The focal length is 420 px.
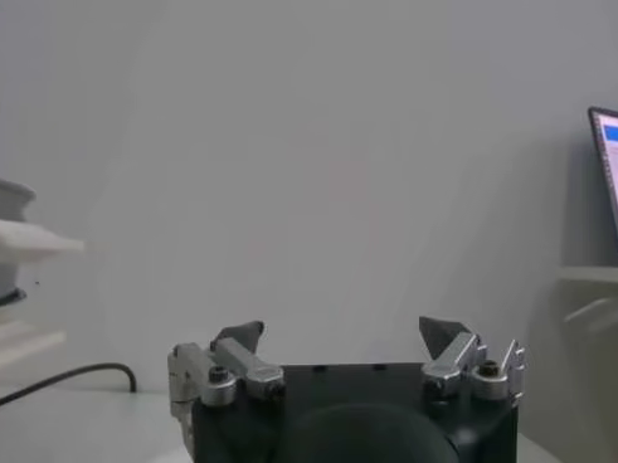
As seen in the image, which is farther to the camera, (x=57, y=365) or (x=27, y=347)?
(x=57, y=365)

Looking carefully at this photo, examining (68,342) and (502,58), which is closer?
(68,342)

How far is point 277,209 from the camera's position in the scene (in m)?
0.57

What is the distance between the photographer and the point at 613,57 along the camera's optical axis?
0.64m

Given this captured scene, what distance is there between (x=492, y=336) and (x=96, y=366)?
0.53 metres

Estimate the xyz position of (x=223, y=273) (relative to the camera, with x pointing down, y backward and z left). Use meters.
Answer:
(0.056, -0.556, 0.113)

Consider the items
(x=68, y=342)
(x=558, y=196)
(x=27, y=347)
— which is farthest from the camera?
(x=558, y=196)

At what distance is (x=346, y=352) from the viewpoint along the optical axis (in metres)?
0.56

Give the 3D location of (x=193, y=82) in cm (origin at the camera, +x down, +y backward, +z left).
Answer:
(-20.0, -56.7, 15.5)

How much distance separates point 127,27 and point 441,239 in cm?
51.5

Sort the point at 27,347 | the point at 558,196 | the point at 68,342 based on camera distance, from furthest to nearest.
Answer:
1. the point at 558,196
2. the point at 68,342
3. the point at 27,347

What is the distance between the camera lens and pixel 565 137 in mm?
617

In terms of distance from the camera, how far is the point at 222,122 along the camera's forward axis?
0.57 metres

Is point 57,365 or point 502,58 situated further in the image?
point 502,58

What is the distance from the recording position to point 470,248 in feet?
1.93

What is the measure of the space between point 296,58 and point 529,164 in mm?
377

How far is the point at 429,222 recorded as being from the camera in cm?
58.6

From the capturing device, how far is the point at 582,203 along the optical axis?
61.2 centimetres

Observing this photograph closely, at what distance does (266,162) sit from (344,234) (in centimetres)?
14.4

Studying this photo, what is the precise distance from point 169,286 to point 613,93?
0.73 m

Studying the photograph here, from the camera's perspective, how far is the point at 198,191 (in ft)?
1.83

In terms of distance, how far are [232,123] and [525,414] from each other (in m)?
0.58

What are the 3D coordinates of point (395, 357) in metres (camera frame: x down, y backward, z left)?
(0.176, -0.567, -0.121)
